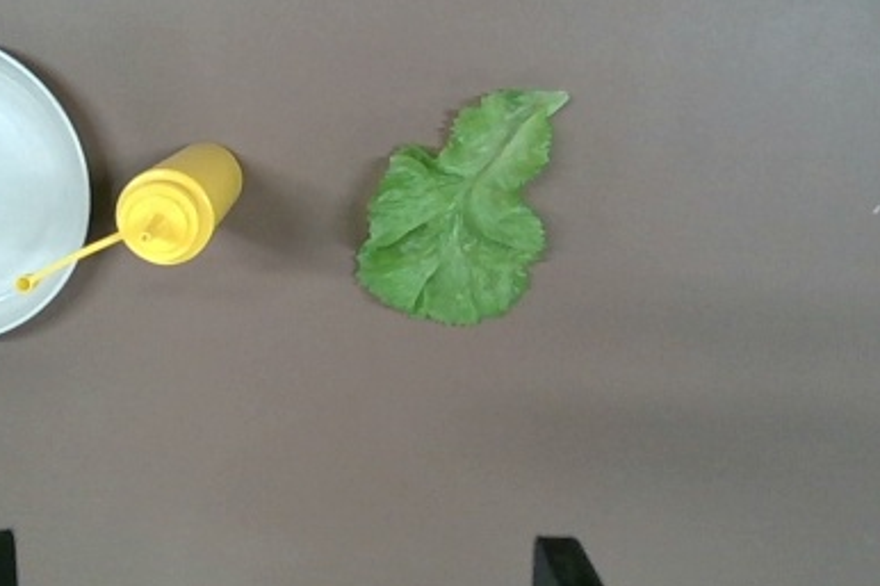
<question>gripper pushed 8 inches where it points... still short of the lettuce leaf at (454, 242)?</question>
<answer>Yes.</answer>
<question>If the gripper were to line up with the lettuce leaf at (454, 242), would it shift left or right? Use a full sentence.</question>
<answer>Compared with the jaws, the lettuce leaf at (454, 242) is off to the right.</answer>
